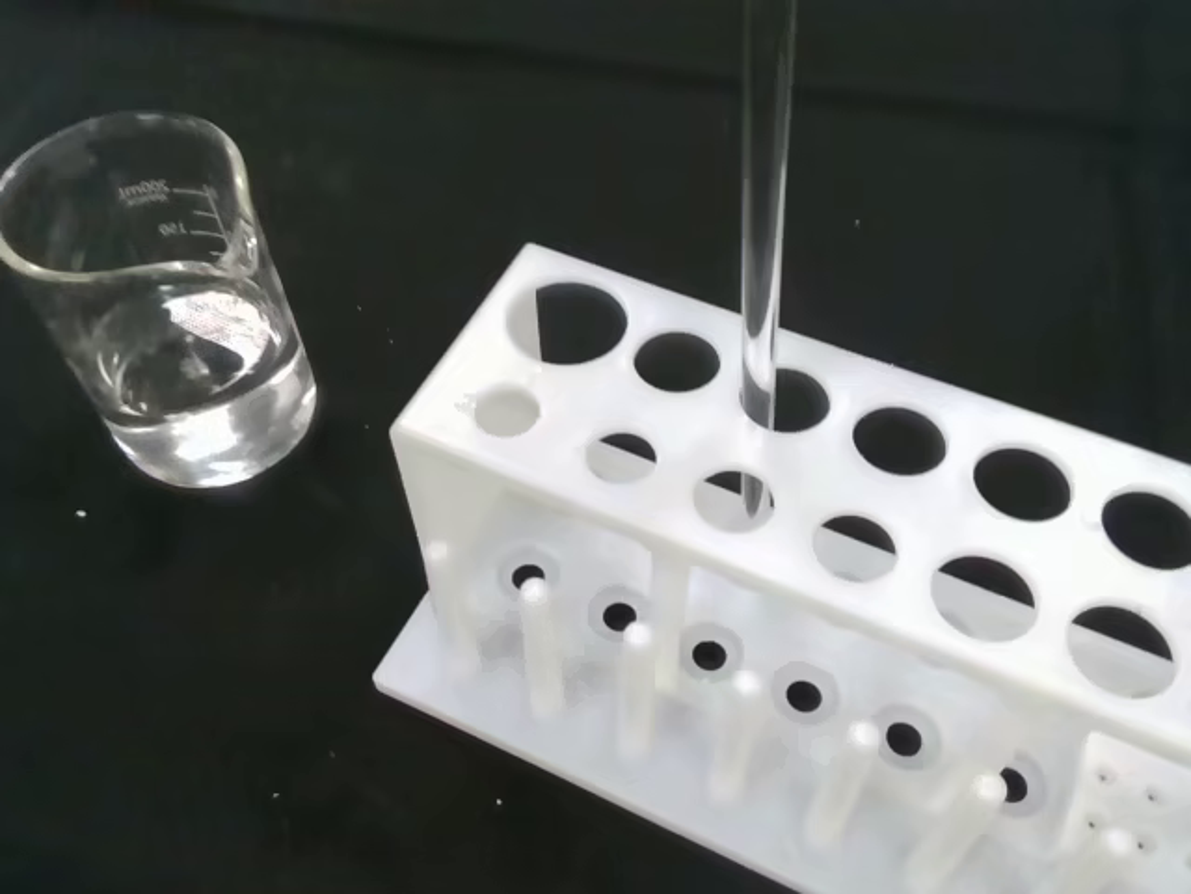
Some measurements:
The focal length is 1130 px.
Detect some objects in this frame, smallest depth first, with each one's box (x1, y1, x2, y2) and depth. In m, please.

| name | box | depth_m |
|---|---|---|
| white test tube rack | [374, 246, 1191, 894] | 0.234 |
| clear glass beaker | [0, 114, 316, 488] | 0.353 |

